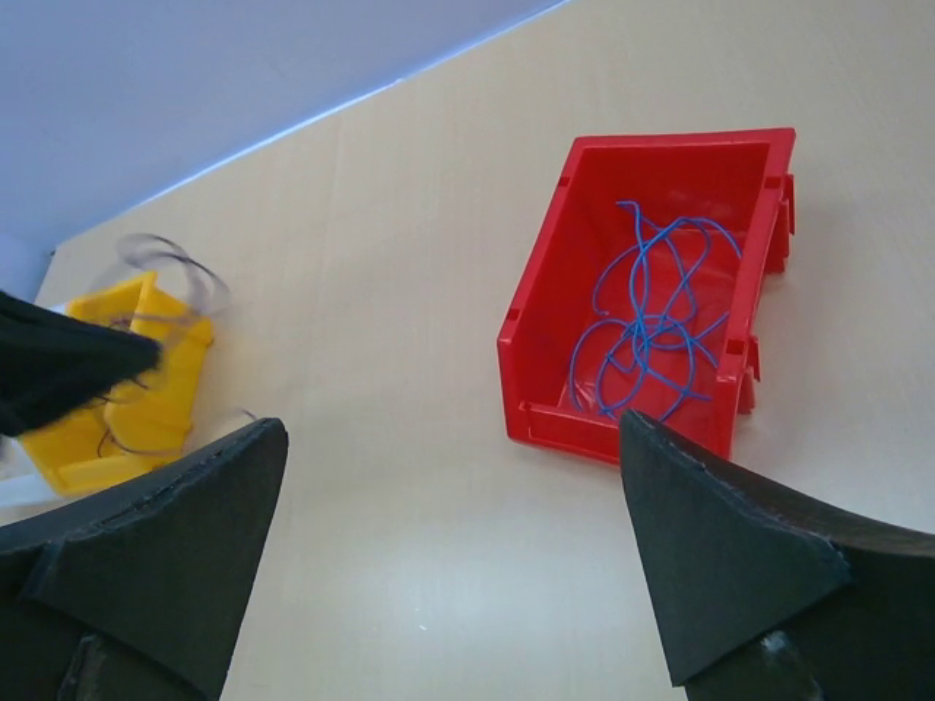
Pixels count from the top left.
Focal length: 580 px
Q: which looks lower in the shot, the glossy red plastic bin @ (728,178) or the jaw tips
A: The jaw tips
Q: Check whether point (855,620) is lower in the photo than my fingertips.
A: Yes
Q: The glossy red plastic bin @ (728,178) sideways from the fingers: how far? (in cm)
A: Right by 14.7 cm
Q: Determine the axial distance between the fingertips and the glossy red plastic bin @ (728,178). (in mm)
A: 193 mm
